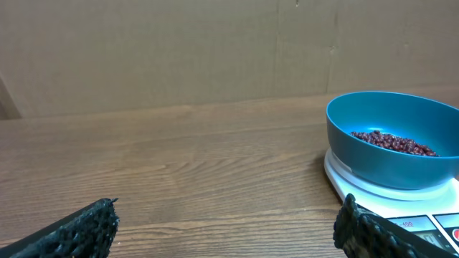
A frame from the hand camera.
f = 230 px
Seen from the camera, the bowl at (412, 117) lies at a depth of 33.9 cm.
The scale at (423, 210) lies roughly 28.3 cm from the fingertips.
Laterally, the bowl lies away from the gripper tips by 26.7 cm right.
